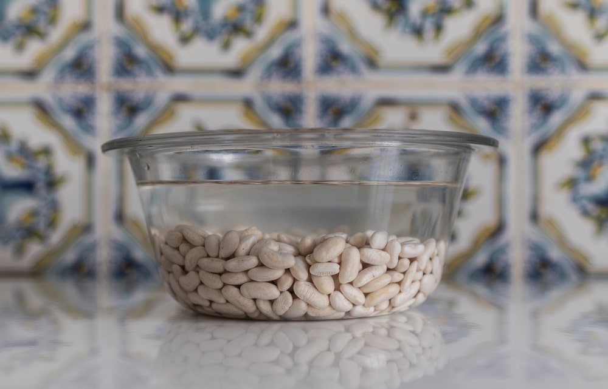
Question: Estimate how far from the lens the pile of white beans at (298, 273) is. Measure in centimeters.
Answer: Maybe 47.8cm.

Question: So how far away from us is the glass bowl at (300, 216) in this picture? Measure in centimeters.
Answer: It's 49.3cm away.

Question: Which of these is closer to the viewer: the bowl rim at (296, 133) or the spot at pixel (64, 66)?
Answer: The bowl rim at (296, 133) is closest.

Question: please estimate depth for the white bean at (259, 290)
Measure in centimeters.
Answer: The camera is 48.1cm from the white bean at (259, 290).

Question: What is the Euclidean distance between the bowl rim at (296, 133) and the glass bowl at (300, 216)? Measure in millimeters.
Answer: Estimated: 42mm.

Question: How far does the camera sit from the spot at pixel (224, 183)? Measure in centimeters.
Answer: The camera is 49.7cm from the spot at pixel (224, 183).

